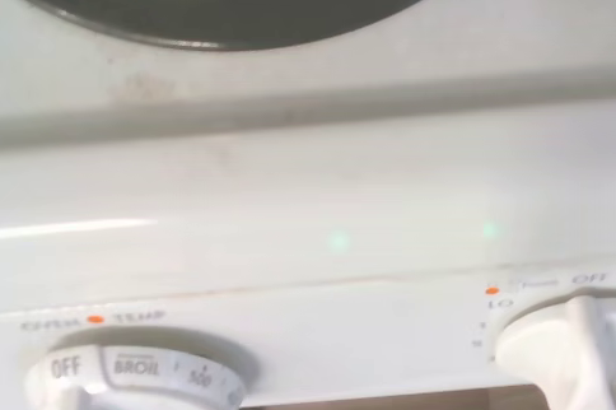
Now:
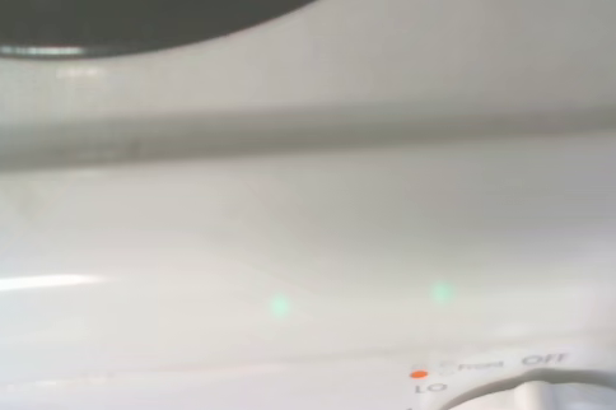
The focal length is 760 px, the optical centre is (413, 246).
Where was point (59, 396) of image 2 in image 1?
[226, 303]
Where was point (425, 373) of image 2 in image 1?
[497, 290]
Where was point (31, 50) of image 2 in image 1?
[211, 45]
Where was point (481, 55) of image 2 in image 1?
[542, 41]
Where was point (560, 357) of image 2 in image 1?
[602, 276]
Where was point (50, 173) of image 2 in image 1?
[235, 134]
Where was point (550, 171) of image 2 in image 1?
[595, 127]
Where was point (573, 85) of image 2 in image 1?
[613, 63]
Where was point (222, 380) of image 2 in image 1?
[345, 292]
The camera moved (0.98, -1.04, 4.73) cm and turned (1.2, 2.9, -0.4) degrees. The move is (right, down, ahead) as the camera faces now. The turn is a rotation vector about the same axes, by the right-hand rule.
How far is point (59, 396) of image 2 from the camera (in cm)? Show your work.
In image 1: (226, 303)
Lens distortion: small
With the camera's turn undone = (226, 303) rotated by (-1.2, -2.9, 0.4) degrees = (184, 318)
Parallax in x = 184 - 59 = 125 px
Pixels from centre = 184 - 413 = -229 px
Depth = (focal length * move right - pixels from centre * move ahead) / parallax = (760 * 0.98 - (-229) * 4.73) / 125 = (744.8 - (-1083.17)) / 125 = 1827.97 / 125 = 14.6 cm
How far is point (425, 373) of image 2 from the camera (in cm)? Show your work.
In image 1: (497, 290)
Lens distortion: small
With the camera's turn undone = (497, 290) rotated by (-1.2, -2.9, 0.4) degrees = (458, 306)
Parallax in y = 306 - 373 = -67 px
Pixels from centre = 306 - 246 = 60 px
Depth = (focal length * move down - pixels from centre * move ahead) / parallax = (760 * (-1.04) - 60 * 4.73) / (-67) = (-790.4 - 283.8) / (-67) = -1074.2 / (-67) = 16.0 cm
